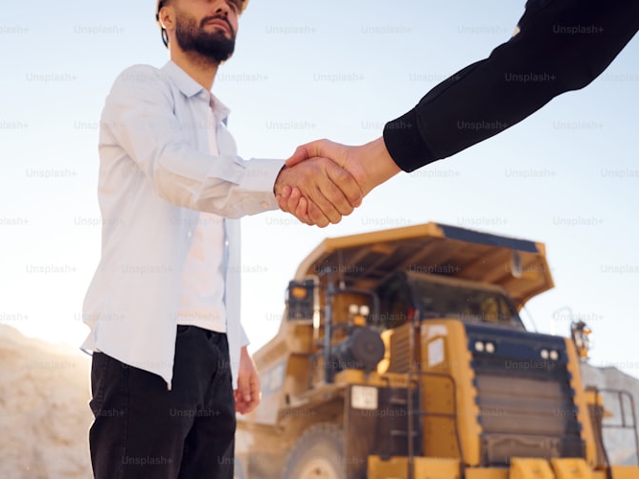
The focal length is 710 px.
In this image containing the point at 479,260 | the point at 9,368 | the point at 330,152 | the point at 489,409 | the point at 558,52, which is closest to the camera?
the point at 558,52

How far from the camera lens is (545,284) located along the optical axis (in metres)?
7.70

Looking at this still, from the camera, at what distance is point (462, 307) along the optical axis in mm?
7416

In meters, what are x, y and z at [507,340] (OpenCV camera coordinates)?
(1.79, 0.96, 6.74)

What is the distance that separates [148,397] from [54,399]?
17960 mm

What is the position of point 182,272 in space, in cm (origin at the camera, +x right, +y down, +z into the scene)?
(-41, 10, 214)

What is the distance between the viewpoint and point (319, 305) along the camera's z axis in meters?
7.07

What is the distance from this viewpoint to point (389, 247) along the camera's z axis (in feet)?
23.6

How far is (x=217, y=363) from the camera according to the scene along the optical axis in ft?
7.08

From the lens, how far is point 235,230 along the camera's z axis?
249 cm

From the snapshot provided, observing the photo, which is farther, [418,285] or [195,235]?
[418,285]

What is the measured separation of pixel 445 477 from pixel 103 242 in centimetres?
436

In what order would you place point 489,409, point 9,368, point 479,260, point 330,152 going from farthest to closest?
point 9,368 > point 479,260 > point 489,409 > point 330,152

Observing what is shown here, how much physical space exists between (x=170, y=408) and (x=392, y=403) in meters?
4.48

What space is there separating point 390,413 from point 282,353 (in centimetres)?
217

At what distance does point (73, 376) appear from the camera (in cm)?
2003

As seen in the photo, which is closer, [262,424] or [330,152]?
[330,152]

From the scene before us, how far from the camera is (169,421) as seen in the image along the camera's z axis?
6.42ft

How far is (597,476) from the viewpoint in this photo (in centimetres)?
622

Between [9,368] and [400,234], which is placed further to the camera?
[9,368]

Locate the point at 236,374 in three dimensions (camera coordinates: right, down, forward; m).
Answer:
(-0.28, 0.45, 2.41)

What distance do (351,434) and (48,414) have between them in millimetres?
14051

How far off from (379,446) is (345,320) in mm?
1765
